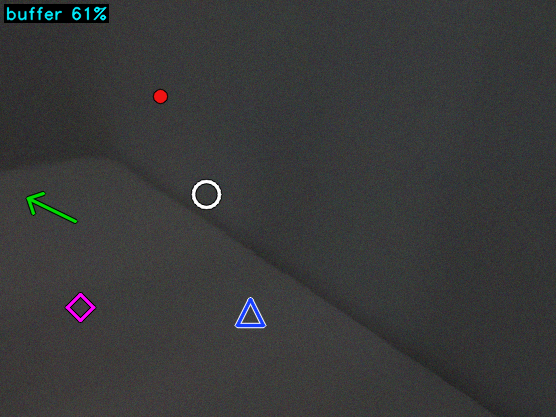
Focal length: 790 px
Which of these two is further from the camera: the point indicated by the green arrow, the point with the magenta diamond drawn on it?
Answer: point indicated by the green arrow
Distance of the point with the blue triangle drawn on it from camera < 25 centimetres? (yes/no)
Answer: No.
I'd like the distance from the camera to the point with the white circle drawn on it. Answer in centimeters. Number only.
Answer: 68.3
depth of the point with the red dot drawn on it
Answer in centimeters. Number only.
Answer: 70.1
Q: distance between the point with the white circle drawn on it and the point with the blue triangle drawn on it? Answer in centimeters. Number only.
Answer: 15.9
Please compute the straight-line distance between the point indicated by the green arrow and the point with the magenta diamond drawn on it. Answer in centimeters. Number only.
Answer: 19.0
